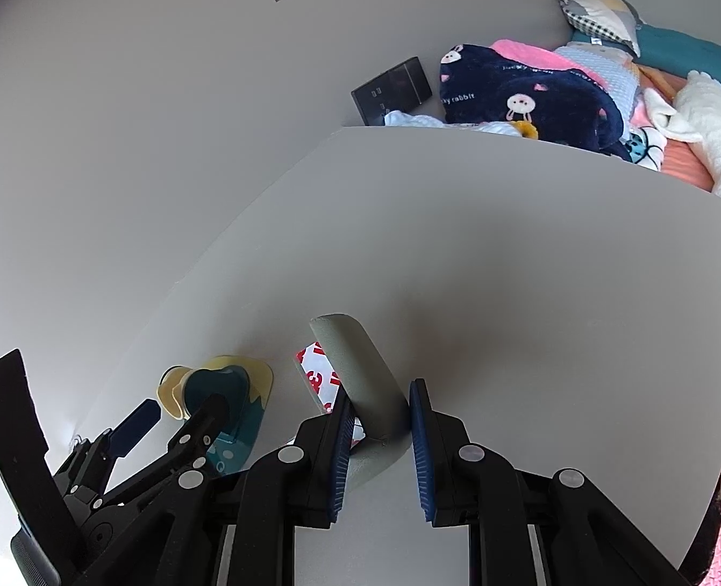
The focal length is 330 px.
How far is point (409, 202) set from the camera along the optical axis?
26.6 centimetres

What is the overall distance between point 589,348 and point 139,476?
0.764 ft

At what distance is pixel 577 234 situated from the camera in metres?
0.183

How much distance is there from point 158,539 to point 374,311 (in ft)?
0.587

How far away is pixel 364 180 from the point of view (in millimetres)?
317

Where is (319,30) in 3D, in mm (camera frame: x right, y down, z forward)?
(-64, -364, 349)

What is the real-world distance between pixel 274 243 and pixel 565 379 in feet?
0.886

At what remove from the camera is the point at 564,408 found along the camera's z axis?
5.10 inches

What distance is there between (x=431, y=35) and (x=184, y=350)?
0.645 metres

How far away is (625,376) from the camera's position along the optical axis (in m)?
0.123

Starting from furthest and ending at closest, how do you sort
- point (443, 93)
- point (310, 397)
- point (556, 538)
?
point (443, 93), point (310, 397), point (556, 538)

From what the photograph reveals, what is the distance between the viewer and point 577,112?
0.325 m

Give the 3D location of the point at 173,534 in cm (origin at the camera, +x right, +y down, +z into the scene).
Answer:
(-4.0, 4.9, 4.6)

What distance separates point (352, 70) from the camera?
41.2 centimetres

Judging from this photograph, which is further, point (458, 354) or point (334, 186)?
point (334, 186)

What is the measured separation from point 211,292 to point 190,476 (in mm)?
269

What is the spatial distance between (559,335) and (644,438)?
0.074 meters

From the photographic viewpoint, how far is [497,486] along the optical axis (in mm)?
60

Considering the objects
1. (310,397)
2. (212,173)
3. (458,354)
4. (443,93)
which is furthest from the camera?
(443,93)

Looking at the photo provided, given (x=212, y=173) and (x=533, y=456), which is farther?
(x=212, y=173)

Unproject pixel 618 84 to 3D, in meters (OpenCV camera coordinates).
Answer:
(0.607, -0.523, 0.493)

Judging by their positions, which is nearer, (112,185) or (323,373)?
(323,373)

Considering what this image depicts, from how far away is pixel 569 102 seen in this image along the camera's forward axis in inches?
12.97
